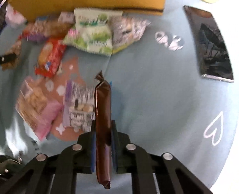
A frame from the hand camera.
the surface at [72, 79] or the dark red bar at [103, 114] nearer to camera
The dark red bar at [103, 114].
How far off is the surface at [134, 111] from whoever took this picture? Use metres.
0.163 m.
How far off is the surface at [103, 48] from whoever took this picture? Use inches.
6.6 in.
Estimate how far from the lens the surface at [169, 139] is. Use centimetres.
15.0 cm.
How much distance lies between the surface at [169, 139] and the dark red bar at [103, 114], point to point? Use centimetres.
10.2 cm.
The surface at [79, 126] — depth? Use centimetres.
16.4 cm.
